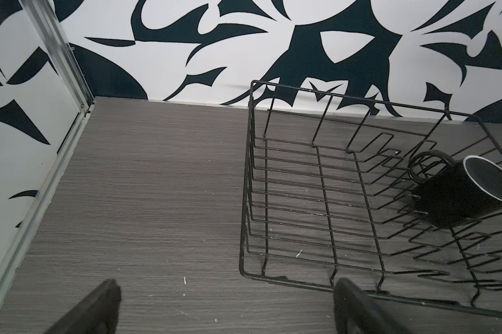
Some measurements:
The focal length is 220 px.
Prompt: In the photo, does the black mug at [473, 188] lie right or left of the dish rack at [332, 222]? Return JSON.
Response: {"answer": "right"}

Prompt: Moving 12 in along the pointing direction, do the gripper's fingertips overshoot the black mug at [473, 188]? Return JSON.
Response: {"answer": true}

